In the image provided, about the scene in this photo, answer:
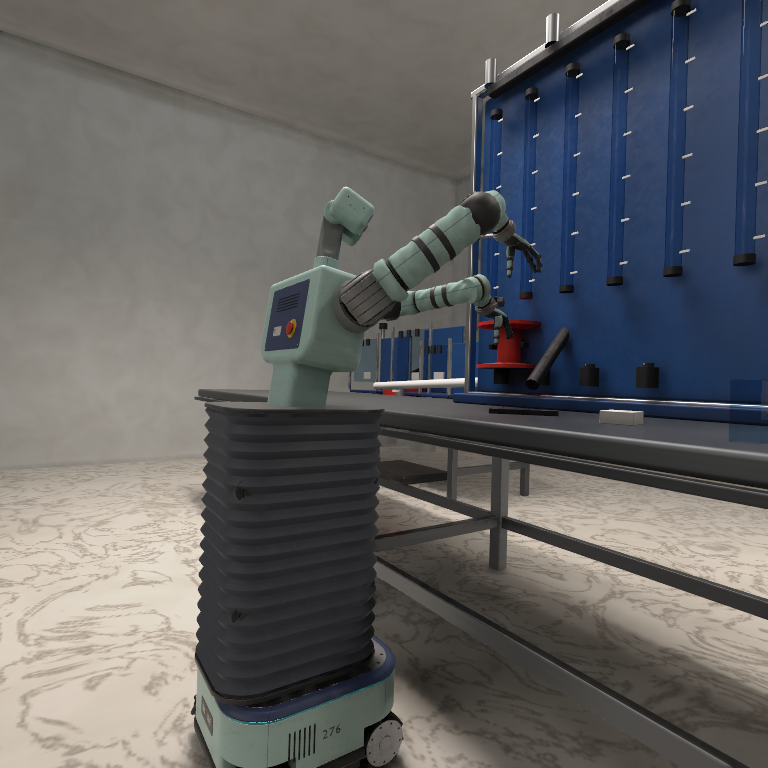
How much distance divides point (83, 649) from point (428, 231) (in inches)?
71.25

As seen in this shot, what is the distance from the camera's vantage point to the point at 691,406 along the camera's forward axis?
5.071 ft

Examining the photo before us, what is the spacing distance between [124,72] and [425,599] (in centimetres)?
617.9

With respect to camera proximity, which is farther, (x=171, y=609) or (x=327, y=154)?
(x=327, y=154)

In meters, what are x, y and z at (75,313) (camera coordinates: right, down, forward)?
(-3.173, -0.725, 5.065)

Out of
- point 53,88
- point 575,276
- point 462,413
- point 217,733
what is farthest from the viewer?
point 53,88

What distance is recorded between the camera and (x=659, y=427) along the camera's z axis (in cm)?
124.4

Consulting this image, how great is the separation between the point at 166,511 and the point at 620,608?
2.888 metres

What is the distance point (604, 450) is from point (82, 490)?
4.259 metres

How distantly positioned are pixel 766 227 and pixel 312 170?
19.529 ft

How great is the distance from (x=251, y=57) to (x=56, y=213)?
252.0 cm

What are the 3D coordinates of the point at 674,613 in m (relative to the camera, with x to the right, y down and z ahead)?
(1.242, 0.981, 2.105)

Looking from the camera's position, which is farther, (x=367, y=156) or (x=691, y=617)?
(x=367, y=156)

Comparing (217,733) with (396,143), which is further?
(396,143)

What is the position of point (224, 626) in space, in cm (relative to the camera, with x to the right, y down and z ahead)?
(-35.1, 53.3, 108.3)

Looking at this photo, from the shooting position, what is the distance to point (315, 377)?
1.228 m

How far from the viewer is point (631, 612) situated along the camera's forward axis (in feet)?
6.899

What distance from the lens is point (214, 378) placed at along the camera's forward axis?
5.855 metres

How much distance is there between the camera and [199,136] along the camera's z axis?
570.8 centimetres

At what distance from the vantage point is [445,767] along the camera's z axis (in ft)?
4.025

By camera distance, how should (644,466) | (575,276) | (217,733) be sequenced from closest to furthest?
1. (644,466)
2. (217,733)
3. (575,276)

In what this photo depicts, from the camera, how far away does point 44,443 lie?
4939mm

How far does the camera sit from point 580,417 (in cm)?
156.4
